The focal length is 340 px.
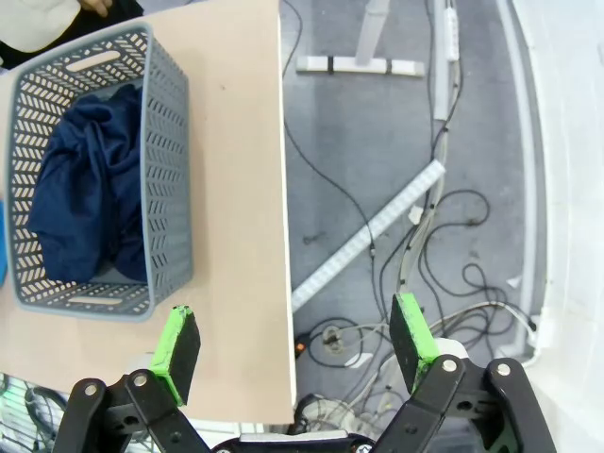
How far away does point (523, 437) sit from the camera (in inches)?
2.48

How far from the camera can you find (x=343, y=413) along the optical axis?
1.312 meters

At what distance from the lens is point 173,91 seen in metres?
0.353

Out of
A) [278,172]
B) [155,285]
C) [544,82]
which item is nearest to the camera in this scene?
[155,285]

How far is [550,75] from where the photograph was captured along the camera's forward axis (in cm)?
98.5

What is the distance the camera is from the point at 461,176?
1237mm

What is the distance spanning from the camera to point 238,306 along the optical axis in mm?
424

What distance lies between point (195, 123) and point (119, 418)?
15.92 inches

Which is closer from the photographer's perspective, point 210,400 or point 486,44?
point 210,400

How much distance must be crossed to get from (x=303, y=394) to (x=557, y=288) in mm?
1114

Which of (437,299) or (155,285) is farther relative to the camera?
(437,299)

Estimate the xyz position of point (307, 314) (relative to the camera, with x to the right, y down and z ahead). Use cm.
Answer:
(0.6, 33.3, 132.0)

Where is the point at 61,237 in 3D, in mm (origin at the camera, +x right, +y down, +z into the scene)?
(-290, 9, 335)

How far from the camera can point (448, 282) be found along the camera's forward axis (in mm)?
1254

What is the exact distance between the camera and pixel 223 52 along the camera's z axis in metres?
0.420

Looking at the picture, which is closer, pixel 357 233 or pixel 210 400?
pixel 210 400

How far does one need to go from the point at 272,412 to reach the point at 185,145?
1.230ft

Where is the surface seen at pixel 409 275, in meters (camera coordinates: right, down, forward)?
(0.400, 0.174, 1.279)

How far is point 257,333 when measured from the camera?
1.388 feet

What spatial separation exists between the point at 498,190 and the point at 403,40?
0.733 meters

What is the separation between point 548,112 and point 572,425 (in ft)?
3.822

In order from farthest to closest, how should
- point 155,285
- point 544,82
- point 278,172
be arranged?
point 544,82 → point 278,172 → point 155,285

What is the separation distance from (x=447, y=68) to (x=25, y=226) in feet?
4.819
